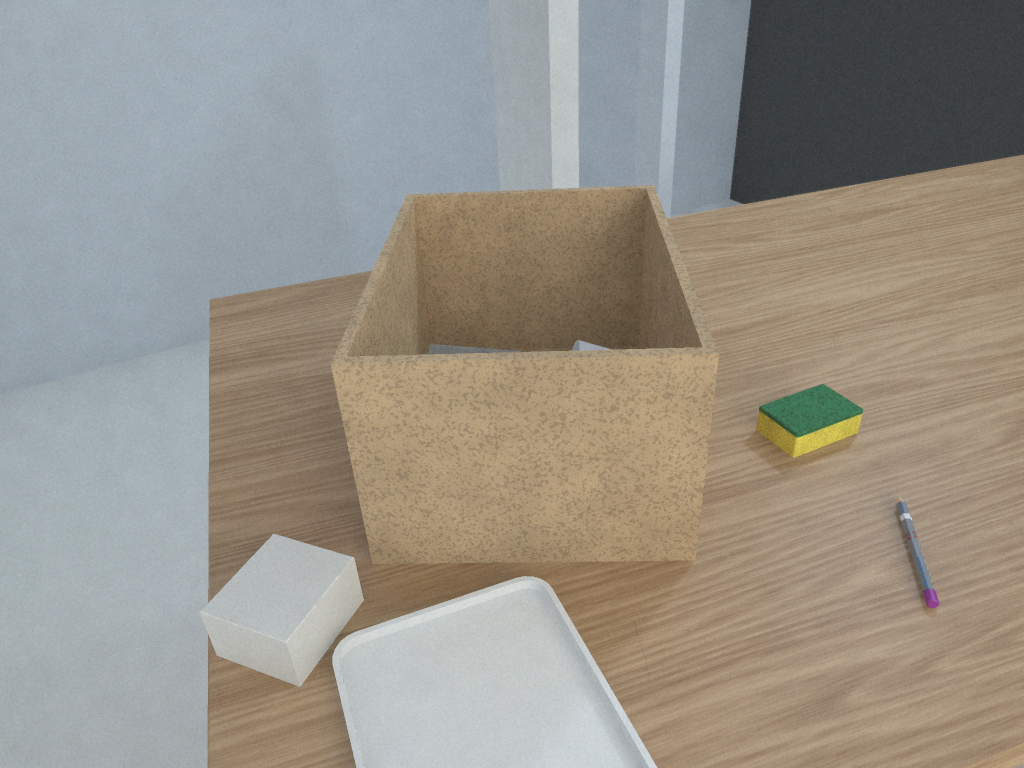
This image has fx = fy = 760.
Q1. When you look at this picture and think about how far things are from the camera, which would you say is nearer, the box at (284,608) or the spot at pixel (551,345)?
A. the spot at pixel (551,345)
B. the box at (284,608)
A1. B

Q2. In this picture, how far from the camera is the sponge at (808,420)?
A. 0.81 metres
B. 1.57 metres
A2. A

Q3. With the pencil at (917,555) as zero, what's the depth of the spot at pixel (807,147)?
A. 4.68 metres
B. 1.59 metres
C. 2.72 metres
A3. C

